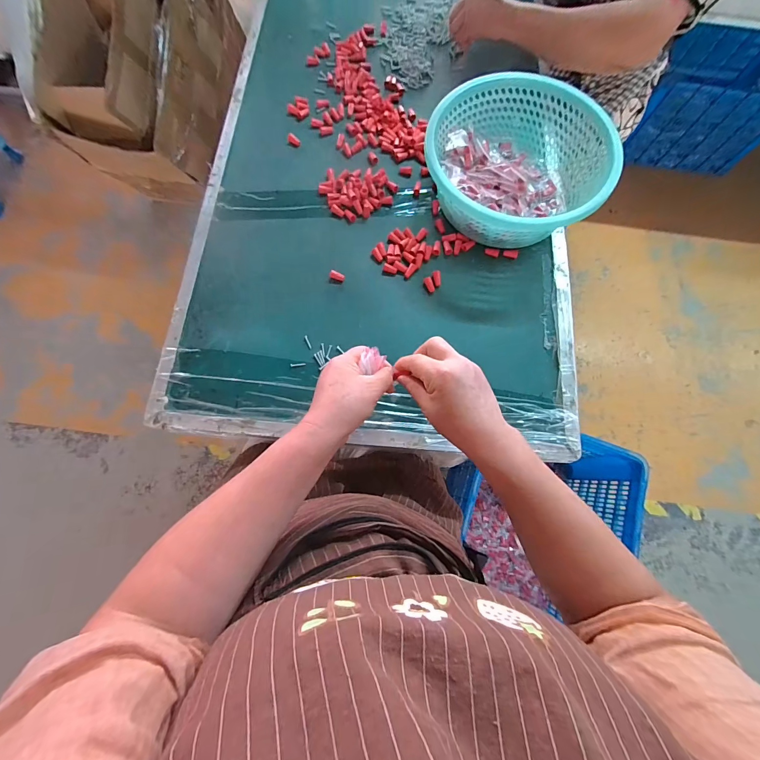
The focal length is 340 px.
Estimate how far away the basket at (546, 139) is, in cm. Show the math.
Edges: (424, 157), (623, 157)
Actual span ≈ 31.5 cm
Apparent span = 623 - 424 = 199 px
Depth = focal length × actual span / apparent span = 340 × 31.5 / 199 = 53.8 cm
